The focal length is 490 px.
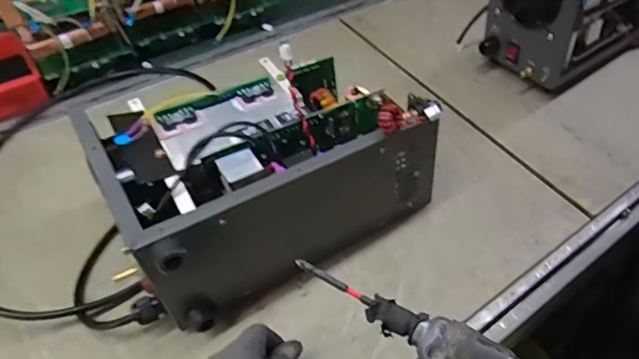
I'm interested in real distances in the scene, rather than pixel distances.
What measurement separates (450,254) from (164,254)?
0.314 m

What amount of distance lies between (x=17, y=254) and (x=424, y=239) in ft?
1.583

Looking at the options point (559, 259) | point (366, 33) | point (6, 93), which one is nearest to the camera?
point (559, 259)

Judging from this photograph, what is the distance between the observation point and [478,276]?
55.0cm

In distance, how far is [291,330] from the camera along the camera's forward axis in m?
0.538

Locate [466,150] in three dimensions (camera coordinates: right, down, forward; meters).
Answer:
(0.218, -0.042, 0.698)

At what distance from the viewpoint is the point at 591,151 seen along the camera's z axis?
66.3 cm

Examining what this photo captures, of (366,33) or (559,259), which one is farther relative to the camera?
(366,33)

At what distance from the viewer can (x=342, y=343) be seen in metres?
0.521

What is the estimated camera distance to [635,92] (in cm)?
74.7

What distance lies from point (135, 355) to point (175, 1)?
54.9 centimetres

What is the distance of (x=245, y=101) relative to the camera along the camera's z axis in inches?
24.10

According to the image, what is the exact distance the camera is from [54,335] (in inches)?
22.59

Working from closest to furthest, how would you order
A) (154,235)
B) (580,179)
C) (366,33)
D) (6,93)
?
1. (154,235)
2. (580,179)
3. (6,93)
4. (366,33)

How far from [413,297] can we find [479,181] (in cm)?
20.8

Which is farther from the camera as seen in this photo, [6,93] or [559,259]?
[6,93]

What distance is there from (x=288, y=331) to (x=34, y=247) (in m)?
0.338

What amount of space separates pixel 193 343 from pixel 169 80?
457mm

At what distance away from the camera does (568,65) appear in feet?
2.406

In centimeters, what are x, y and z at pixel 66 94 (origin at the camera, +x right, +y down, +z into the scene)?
(-36.5, -12.6, 83.7)

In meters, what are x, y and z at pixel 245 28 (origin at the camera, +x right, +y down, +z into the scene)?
(-0.125, -0.278, 0.962)

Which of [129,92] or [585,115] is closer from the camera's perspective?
[585,115]

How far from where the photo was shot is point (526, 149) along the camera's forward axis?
67.7 centimetres
